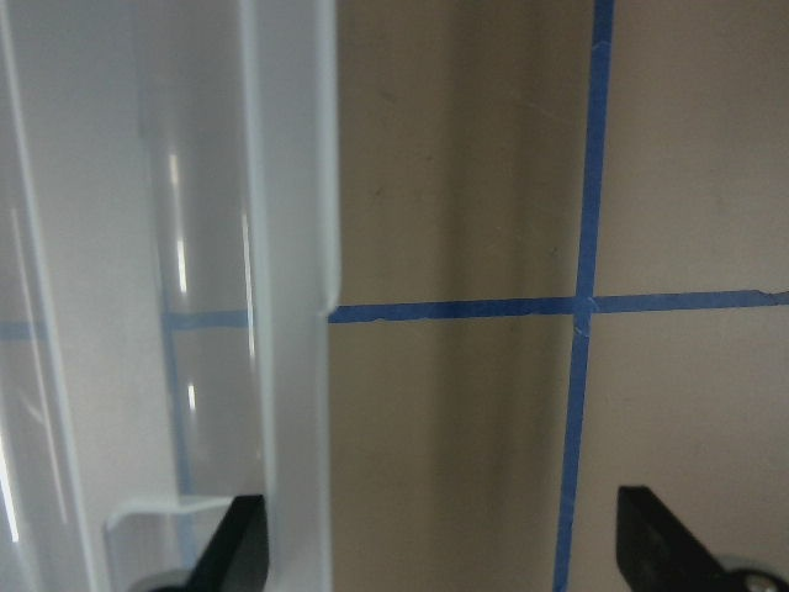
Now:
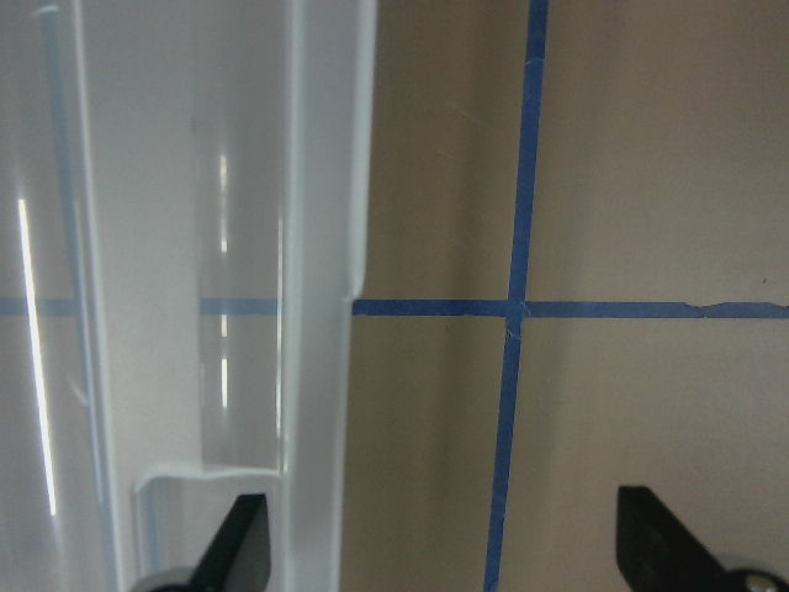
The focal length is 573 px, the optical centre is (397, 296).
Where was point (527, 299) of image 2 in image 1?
[595, 294]
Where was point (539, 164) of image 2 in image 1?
[607, 153]
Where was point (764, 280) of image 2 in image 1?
out of view
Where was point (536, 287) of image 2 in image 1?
[605, 282]
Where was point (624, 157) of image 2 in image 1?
[696, 141]
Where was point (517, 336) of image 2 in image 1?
[585, 333]
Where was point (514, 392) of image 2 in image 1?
[583, 391]
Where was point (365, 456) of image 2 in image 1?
[430, 463]
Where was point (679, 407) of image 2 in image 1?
[753, 399]
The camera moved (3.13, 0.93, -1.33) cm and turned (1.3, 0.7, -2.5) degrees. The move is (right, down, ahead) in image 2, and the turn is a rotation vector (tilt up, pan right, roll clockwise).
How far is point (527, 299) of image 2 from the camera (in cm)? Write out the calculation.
Same point in image 1: (595, 294)
Lens distortion: small
Corrected for the turn = (595, 294) rotated by (-1.3, -0.7, 2.5) degrees = (587, 315)
Shift in x = 587 - 527 = 60 px
Pixels from centre = 587 - 397 = 190 px
Depth = (focal length · move right - pixels from centre · move ahead) / shift = (573 · 3.13 - 190 · (-1.33)) / 60 = (1793.49 - (-252.7)) / 60 = 2046.19 / 60 = 34.1 cm
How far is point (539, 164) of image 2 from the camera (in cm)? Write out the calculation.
Same point in image 1: (607, 153)
Lens distortion: small
Corrected for the turn = (607, 153) rotated by (-1.3, -0.7, 2.5) degrees = (604, 176)
Shift in x = 604 - 539 = 65 px
Pixels from centre = 604 - 397 = 207 px
Depth = (focal length · move right - pixels from centre · move ahead) / shift = (573 · 3.13 - 207 · (-1.33)) / 65 = (1793.49 - (-275.31)) / 65 = 2068.8 / 65 = 31.8 cm
